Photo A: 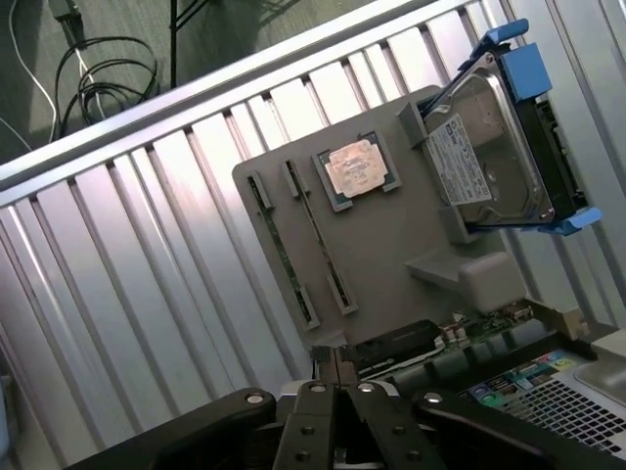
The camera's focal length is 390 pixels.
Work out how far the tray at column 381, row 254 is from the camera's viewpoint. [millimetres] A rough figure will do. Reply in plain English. Roughly 351 millimeters from the viewpoint.
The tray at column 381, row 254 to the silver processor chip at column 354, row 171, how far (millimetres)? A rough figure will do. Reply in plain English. That's roughly 80 millimeters.
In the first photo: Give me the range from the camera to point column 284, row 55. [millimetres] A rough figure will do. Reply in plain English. I'd say 355 millimeters.
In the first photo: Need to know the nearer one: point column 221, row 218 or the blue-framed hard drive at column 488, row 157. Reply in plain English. the blue-framed hard drive at column 488, row 157
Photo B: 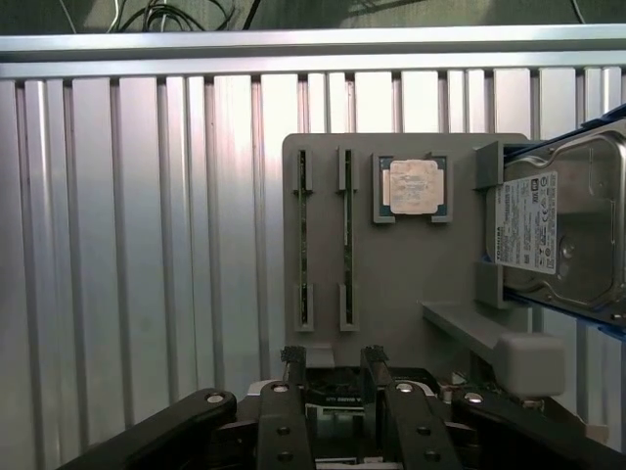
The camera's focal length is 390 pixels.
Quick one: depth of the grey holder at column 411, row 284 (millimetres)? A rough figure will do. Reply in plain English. 321 millimeters.
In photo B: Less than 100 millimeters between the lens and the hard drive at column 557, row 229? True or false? false
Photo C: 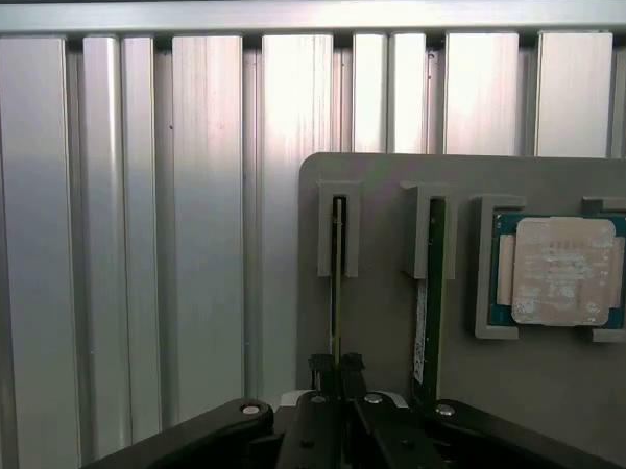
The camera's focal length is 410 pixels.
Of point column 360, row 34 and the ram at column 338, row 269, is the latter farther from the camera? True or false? false
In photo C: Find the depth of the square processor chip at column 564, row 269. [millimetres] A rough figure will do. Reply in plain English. 161 millimeters.
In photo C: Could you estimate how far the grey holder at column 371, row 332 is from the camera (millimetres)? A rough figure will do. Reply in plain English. Approximately 177 millimeters.
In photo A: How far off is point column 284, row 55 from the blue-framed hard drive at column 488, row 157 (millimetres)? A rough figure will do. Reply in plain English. Estimated: 215 millimeters.
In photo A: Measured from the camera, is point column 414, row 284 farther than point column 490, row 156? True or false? true
